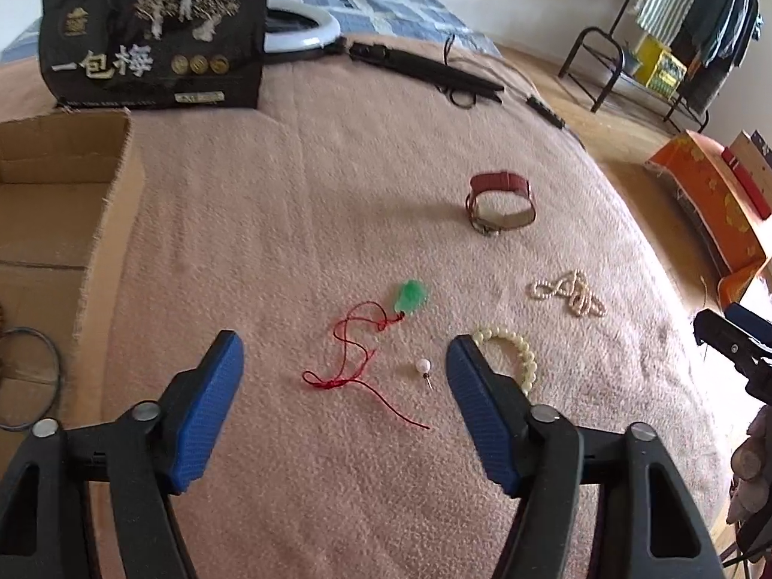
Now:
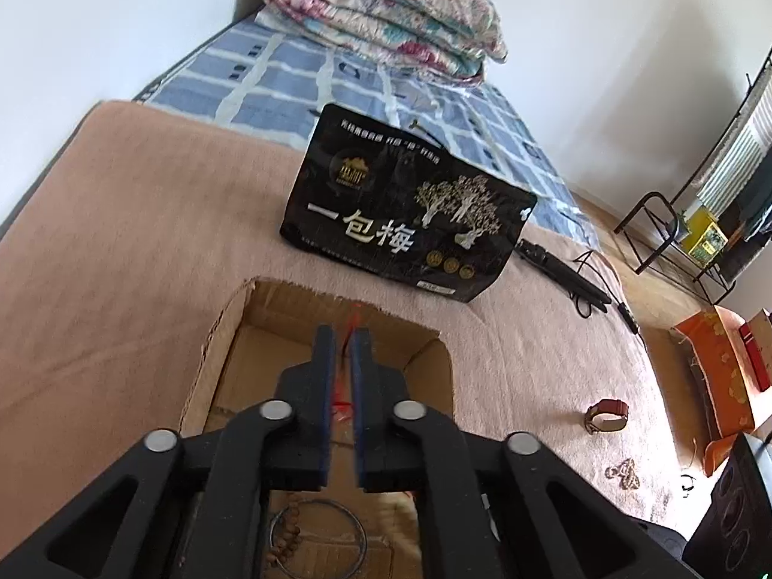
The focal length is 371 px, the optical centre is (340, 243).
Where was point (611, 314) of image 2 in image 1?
[512, 106]
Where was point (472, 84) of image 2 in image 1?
out of view
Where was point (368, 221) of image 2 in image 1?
[101, 56]
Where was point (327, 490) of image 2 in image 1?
[36, 317]
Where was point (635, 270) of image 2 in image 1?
[589, 110]
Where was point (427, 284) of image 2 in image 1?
[187, 96]
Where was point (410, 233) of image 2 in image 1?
[146, 50]
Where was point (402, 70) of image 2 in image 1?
out of view
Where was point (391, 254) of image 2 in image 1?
[138, 80]
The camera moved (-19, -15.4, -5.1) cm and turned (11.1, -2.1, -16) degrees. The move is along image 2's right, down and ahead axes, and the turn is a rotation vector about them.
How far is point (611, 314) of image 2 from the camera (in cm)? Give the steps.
Match in image 1: (512, 106)
Lens distortion: too large to triangulate
Depth ≈ 52.4 cm
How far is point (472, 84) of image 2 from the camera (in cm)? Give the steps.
Match in image 1: out of view, so can't triangulate
Depth ≈ 101.9 cm
